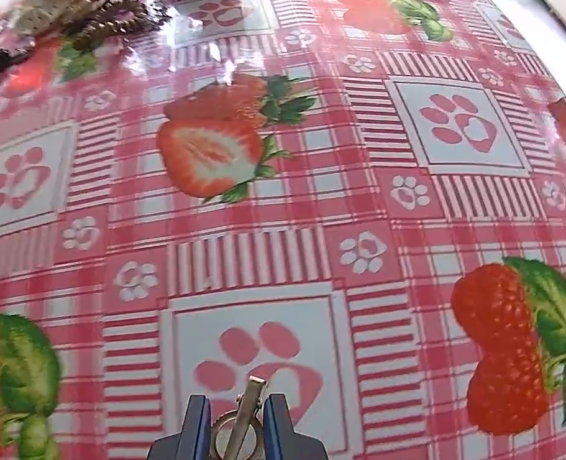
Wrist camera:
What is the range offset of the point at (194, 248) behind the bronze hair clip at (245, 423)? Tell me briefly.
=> 4.9 cm, approximately.
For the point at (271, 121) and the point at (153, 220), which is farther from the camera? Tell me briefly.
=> It would be the point at (271, 121).
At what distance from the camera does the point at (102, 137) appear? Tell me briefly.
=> 19.4 cm from the camera.
